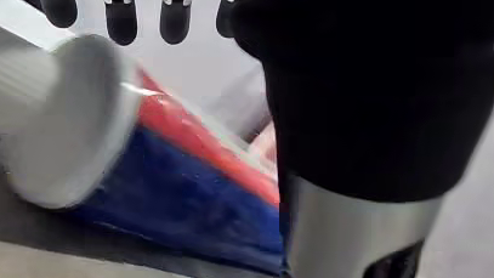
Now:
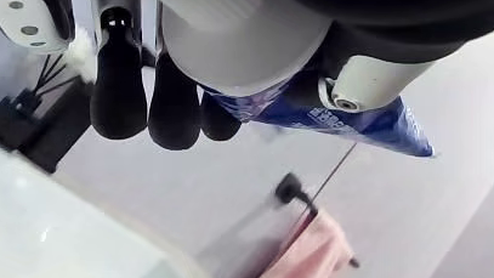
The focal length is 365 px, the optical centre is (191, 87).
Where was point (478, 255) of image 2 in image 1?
hidden
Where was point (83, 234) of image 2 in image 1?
hidden
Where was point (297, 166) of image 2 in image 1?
hidden
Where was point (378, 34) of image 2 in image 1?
on the gripper
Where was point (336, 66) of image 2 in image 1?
on the gripper
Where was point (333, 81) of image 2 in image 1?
on the gripper
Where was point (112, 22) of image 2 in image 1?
on the gripper
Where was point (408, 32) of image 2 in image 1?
on the gripper
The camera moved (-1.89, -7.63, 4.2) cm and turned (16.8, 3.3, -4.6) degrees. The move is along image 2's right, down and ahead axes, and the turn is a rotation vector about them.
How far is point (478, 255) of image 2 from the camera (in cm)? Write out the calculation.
Same point in image 1: hidden, so can't triangulate
Estimated depth ≈ 97.9 cm
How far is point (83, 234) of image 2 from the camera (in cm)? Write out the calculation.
Same point in image 1: hidden, so can't triangulate
Estimated depth ≈ 36.8 cm
